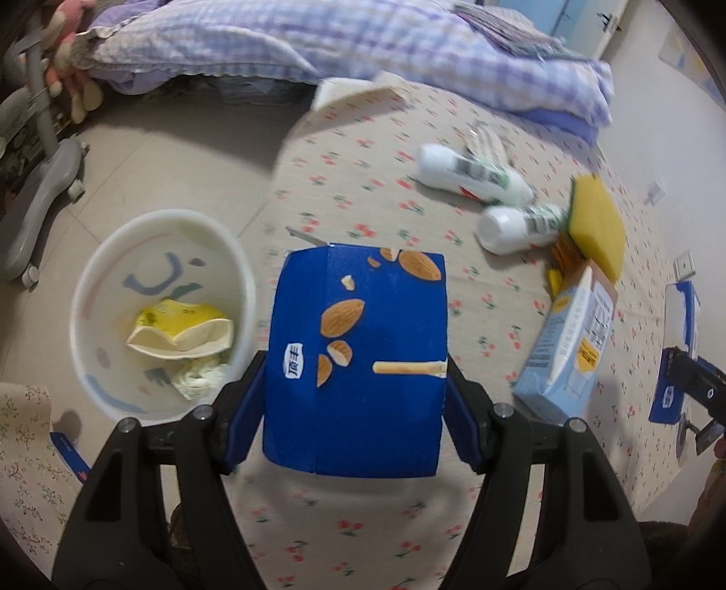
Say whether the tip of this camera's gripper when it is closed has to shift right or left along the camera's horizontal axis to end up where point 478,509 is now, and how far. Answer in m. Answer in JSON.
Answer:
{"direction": "right", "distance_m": 0.029}

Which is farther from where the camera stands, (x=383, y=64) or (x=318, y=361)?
(x=383, y=64)

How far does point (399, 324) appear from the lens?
0.101 meters

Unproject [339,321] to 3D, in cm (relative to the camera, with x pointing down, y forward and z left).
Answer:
(1.3, 10.2, 0.5)

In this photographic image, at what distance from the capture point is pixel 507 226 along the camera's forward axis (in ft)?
0.593

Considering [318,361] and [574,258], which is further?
[574,258]

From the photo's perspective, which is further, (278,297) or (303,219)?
(303,219)

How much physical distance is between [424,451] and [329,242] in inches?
6.00

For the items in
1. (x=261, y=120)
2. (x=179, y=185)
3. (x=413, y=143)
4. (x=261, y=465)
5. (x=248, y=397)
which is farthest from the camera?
(x=261, y=120)

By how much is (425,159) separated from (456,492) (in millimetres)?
242

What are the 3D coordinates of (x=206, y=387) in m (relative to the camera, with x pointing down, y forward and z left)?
(0.116, 0.274, 0.166)

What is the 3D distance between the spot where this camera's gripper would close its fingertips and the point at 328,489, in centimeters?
8.6

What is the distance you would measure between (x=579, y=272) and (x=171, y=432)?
10.41 inches

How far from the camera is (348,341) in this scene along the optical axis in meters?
0.100

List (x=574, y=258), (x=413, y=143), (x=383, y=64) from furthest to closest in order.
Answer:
1. (x=383, y=64)
2. (x=413, y=143)
3. (x=574, y=258)

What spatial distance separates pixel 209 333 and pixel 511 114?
52.8 centimetres

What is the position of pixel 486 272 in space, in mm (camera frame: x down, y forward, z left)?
(-10, 199, -104)

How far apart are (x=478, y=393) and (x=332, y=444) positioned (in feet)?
0.179

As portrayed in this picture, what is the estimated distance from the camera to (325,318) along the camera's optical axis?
0.102 m

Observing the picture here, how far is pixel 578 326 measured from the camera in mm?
143

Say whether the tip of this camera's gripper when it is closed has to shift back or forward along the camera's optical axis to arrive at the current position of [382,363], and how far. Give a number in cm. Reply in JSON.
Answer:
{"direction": "back", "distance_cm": 3.3}

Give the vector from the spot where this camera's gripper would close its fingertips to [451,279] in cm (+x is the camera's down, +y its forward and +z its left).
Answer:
(-4.0, 6.3, -7.2)

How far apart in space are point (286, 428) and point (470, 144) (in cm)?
29.4

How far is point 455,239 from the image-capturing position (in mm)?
208

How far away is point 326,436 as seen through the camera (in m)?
0.091

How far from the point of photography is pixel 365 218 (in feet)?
0.688

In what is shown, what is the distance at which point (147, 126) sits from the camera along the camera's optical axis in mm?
682
